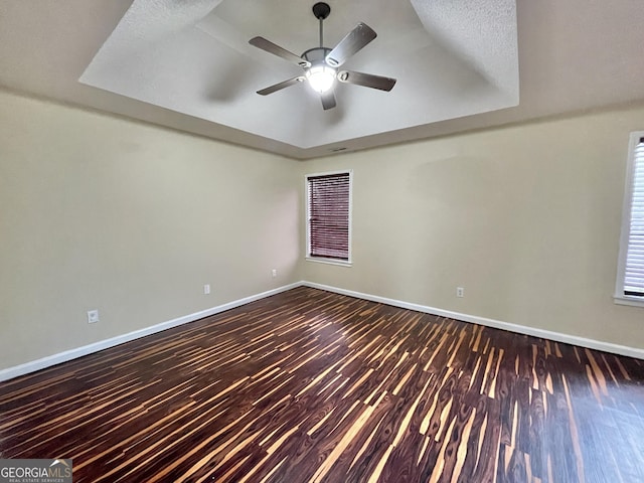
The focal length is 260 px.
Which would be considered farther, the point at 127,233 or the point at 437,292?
the point at 437,292

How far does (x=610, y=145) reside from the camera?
2.54m

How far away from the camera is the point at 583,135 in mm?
2645

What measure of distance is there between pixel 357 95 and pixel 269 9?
132 cm

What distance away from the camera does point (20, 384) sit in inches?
85.3

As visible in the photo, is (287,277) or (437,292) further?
(287,277)

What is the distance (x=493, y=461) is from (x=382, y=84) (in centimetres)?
264

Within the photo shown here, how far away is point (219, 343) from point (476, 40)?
3536 mm

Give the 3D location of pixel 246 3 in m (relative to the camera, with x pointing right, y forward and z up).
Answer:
(-0.64, 2.23, 2.01)

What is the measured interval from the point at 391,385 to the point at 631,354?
245 cm

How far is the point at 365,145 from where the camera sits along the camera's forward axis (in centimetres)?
395

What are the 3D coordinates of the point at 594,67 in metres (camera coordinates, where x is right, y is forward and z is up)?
(2.08, 2.02, 1.33)

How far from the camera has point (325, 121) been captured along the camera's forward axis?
3.64 m

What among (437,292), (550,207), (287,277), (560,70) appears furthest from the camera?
(287,277)

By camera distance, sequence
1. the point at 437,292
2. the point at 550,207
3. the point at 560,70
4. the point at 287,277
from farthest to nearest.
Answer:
1. the point at 287,277
2. the point at 437,292
3. the point at 550,207
4. the point at 560,70

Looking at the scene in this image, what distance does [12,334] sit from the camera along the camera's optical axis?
2.24m

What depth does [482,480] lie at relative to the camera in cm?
138

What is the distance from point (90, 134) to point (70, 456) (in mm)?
2647

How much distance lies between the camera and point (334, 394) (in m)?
2.05

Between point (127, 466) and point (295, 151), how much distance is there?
4.00 m

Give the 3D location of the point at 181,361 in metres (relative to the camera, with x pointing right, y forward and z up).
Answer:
(-1.34, 2.52, -1.15)

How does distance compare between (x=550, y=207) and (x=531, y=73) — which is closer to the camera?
(x=531, y=73)

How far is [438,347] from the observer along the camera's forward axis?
9.15 feet
